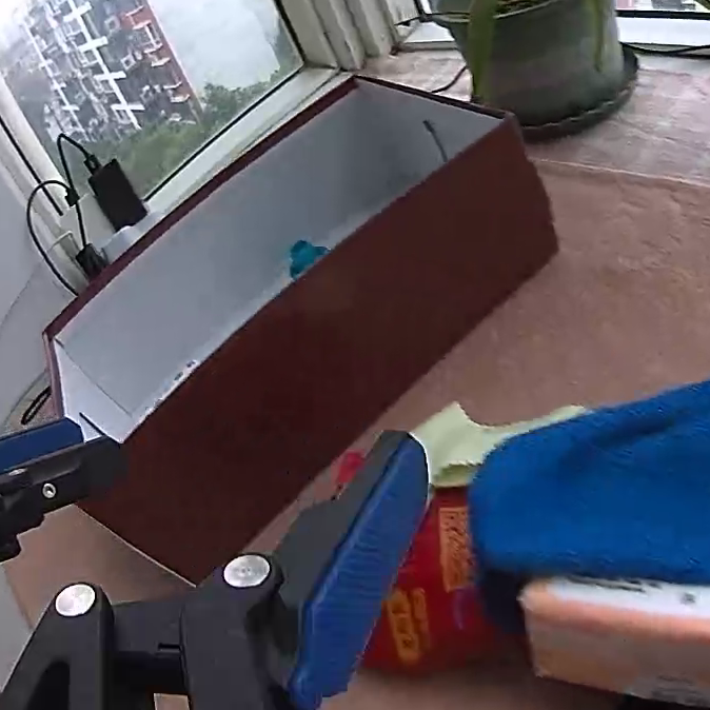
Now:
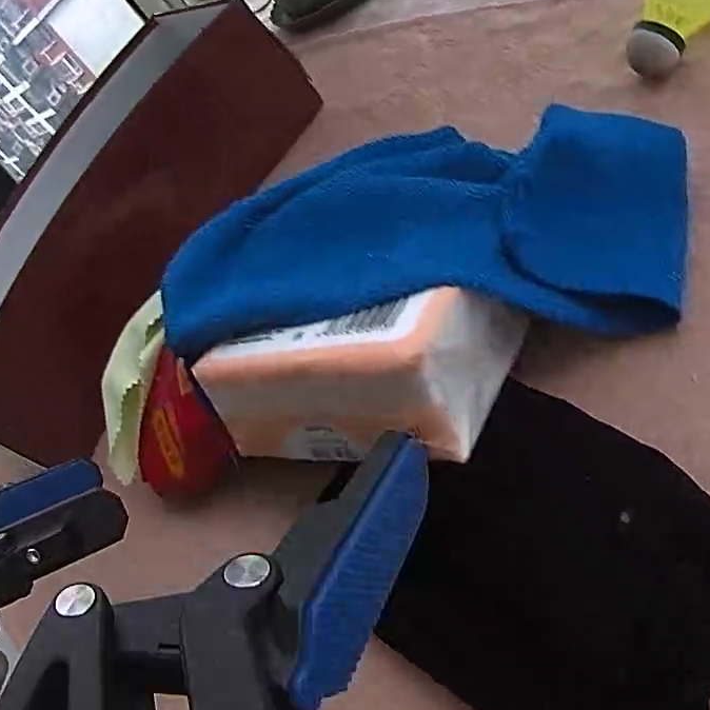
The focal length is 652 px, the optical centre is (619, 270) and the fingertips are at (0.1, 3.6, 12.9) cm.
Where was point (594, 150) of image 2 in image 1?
out of view
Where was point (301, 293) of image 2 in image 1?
[683, 550]
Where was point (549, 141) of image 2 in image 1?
out of view
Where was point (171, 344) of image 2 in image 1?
[489, 561]
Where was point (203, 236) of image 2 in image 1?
[532, 443]
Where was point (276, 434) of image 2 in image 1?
[616, 675]
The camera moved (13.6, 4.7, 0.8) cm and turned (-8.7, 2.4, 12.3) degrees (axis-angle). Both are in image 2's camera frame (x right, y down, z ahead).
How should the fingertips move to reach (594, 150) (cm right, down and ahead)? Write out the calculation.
In image 1: out of view, so can't triangulate
Depth by eye ≈ 23.9 cm
Right of the camera = (x - centre x) × depth / focal length = (594 - 619) × 23.9 / 652 = -0.9 cm
Down from the camera = (y - centre y) × depth / focal length = (150 - 270) × 23.9 / 652 = -4.4 cm
From the fingertips = (right, down, depth) - fingertips = (-0.9, -4.4, 23.9) - (0.1, 3.6, 12.9) = (-1.0, -8.0, 11.0) cm
Between the fingers? no
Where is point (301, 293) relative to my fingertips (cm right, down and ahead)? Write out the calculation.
In image 1: (683, 550)
Lens distortion: too large to triangulate
Depth by eye ≈ 20.0 cm
Right of the camera ≈ -10.7 cm
Down from the camera ≈ 0.8 cm
From the fingertips = (right, down, depth) - fingertips = (-10.7, 0.8, 20.0) - (0.1, 3.6, 12.9) = (-10.8, -2.8, 7.1) cm
Between the fingers? no
